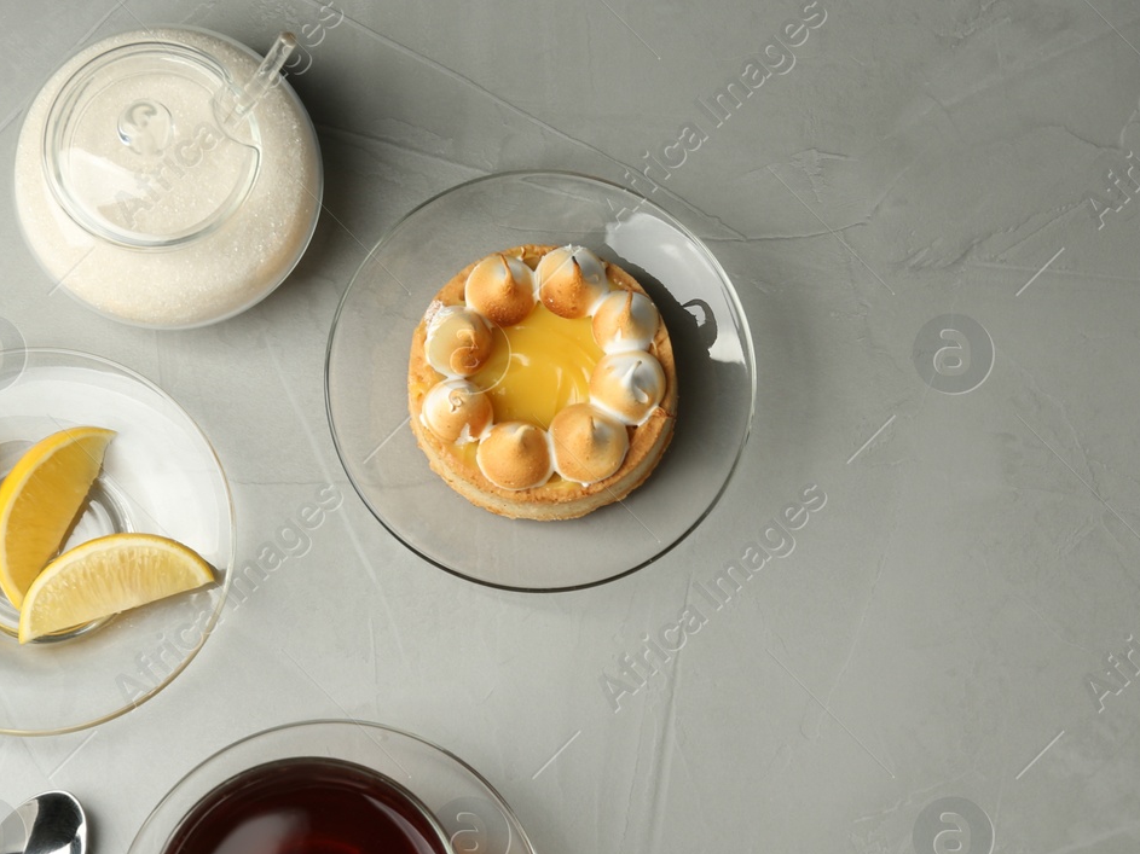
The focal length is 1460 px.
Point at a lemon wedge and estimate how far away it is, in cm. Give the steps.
Location: (108, 580)
Opposite edges: (21, 608), (200, 557)
Size in pixels = √((200 - 21)² + (608 - 557)²) = 186 px
Physical size ≈ 5.5 cm
Distance = focal length · physical size / size in pixels = 1460 · 5.5 / 186 = 43.2 cm
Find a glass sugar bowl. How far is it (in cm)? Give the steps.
Location: (169, 174)
Opposite edges: (22, 225), (312, 128)
Size in pixels = √((312 - 22)² + (225 - 128)²) = 306 px
Physical size ≈ 9.0 cm
Distance = focal length · physical size / size in pixels = 1460 · 9.0 / 306 = 42.9 cm
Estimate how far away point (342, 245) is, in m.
0.470
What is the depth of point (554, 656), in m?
0.468
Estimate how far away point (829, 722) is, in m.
0.474
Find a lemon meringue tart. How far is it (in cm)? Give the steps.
Location: (543, 383)
Opposite edges: (518, 248), (567, 518)
Size in pixels = √((567 - 518)² + (518 - 248)²) = 274 px
Physical size ≈ 8.3 cm
Distance = focal length · physical size / size in pixels = 1460 · 8.3 / 274 = 44.2 cm
